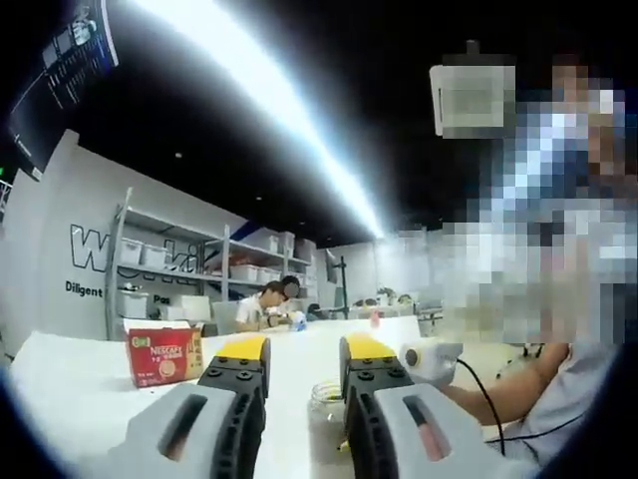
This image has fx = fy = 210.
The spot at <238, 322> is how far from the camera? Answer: The spot at <238, 322> sits about 60.8 in away.
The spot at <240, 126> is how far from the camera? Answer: The spot at <240, 126> sits about 75.6 in away.
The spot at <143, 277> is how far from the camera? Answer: The spot at <143, 277> sits about 78.6 in away.
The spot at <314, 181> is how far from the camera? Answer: The spot at <314, 181> sits about 120.3 in away.
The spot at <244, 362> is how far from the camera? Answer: The spot at <244, 362> sits about 3.1 in away.
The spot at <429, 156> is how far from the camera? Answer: The spot at <429, 156> sits about 95.9 in away.
